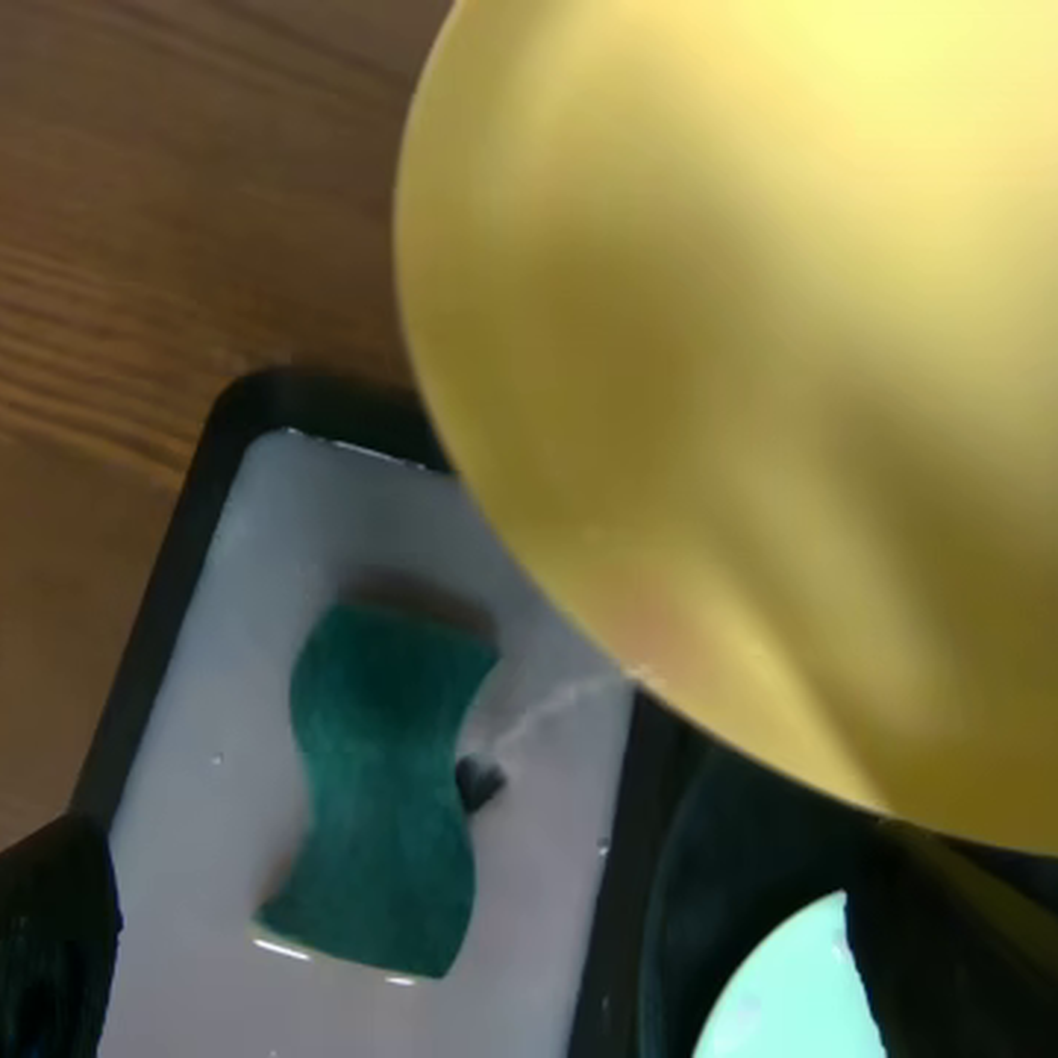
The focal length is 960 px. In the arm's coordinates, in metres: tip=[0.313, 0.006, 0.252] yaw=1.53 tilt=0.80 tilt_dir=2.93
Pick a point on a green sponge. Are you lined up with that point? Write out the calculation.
Green sponge: pixel (371, 906)
Spot straight below the gripper: (356, 854)
Error right in the image ≈ 0.006 m
Error up in the image ≈ -0.016 m
Image right, in the arm's axes = (cos(yaw), sin(yaw)) = (cos(1.53), sin(1.53)) = (0.041, 0.999)
Image up, in the arm's axes = (-sin(yaw), cos(yaw)) = (-0.999, 0.041)
Move = error right × image right + error up × image up = 0.006 × (0.041, 0.999) + (-0.016) × (-0.999, 0.041) = (0.016, 0.005) m
New position = tip + move = (0.313, 0.006) + (0.016, 0.005) = (0.329, 0.011) m
Distance to move = √(0.016² + 0.005²) = 0.017 m
Lined up (within 0.02 m)? 0.017 < 0.02, so yes
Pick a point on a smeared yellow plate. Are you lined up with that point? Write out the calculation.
Smeared yellow plate: pixel (912, 283)
Spot straight below the gripper: (356, 854)
Error right in the image ≈ 0.068 m
Error up in the image ≈ 0.084 m
Image right, in the arm's axes = (cos(yaw), sin(yaw)) = (cos(1.53), sin(1.53)) = (0.041, 0.999)
Image up, in the arm's axes = (-sin(yaw), cos(yaw)) = (-0.999, 0.041)
Move = error right × image right + error up × image up = 0.068 × (0.041, 0.999) + 0.084 × (-0.999, 0.041) = (-0.081, 0.071) m
New position = tip + move = (0.313, 0.006) + (-0.081, 0.071) = (0.232, 0.077) m
Distance to move = √((-0.081)² + 0.071²) = 0.108 m
Lined up (within 0.02 m)? 0.108 ≥ 0.02, so no
